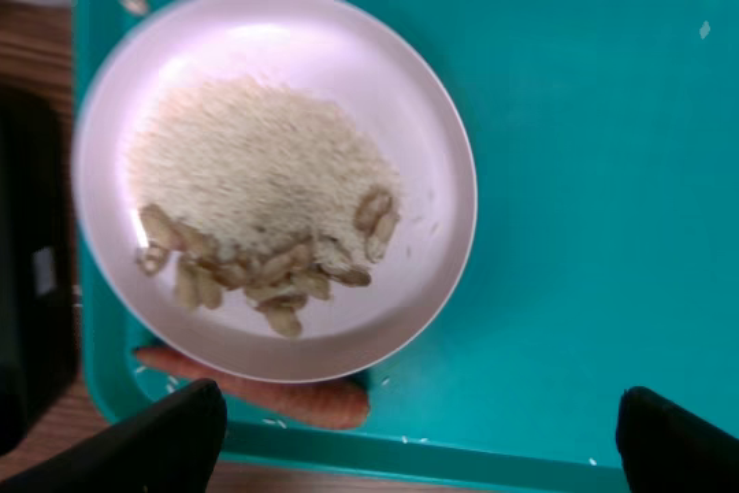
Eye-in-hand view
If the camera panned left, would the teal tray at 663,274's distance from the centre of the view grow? yes
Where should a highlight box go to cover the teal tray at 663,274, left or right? right
